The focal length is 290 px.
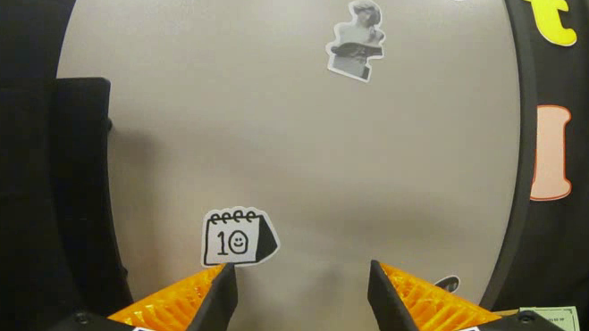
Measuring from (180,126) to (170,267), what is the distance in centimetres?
9.1

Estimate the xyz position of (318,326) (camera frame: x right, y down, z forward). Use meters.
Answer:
(0.016, 0.132, 0.176)

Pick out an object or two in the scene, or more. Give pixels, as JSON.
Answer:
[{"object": "paper card", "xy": [551, 318]}]

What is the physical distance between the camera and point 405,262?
0.19 m

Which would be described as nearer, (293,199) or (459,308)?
(459,308)

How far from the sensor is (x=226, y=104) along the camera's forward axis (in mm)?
147

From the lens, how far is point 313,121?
0.528 feet

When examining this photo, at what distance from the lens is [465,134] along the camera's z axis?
0.20 meters

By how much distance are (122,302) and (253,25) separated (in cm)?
18.8

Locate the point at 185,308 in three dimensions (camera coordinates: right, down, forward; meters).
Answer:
(-0.046, 0.069, 0.102)

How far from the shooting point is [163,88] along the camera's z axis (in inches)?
5.34

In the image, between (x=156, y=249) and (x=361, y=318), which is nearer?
(x=156, y=249)

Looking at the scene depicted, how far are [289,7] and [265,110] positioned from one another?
2.97 inches

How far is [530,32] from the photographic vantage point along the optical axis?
6.96 inches

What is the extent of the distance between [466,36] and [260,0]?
0.17 m

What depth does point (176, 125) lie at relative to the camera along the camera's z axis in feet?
0.46

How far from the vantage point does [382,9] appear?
166mm
